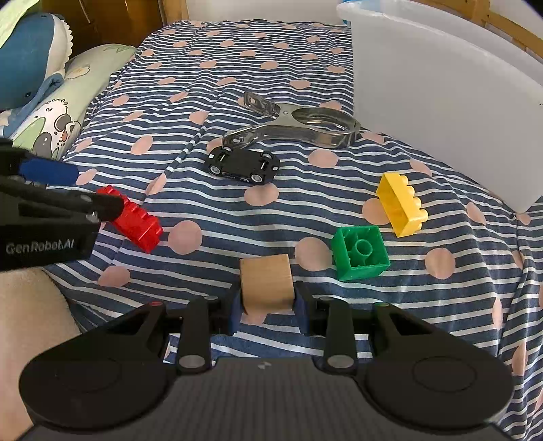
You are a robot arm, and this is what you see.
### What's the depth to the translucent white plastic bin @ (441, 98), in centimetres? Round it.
16 centimetres

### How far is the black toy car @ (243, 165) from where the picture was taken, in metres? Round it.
0.20 metres

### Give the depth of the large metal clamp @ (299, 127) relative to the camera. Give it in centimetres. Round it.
22 centimetres

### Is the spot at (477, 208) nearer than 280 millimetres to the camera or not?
yes

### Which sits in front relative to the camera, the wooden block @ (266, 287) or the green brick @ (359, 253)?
the wooden block

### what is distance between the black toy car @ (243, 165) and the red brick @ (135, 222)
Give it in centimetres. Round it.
10 centimetres

